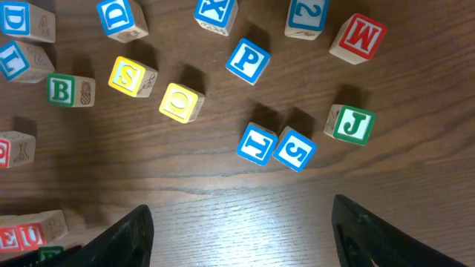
Sideways direction to move the gripper away from the green block at (x=350, y=122)?
left
The yellow cube at (x=182, y=102) stays put; if you carried the red-lettered wooden cube at (x=361, y=33) there, would you move it right or left across the image?
left
To head to the green block at (x=350, y=122), should the red-lettered wooden cube at (x=361, y=33) move down or up in the image?
down
With the yellow cube at (x=182, y=102) as the fixed target, is the red-lettered wooden cube at (x=361, y=33) moved down or up in the image?
down
which way does the blue cube at (x=248, y=62) move in the image to get to the green block at (x=350, y=122), up or down?
down
Against the blue cube at (x=248, y=62), is the green block at (x=350, y=122) positioned right or left in this shot?
right
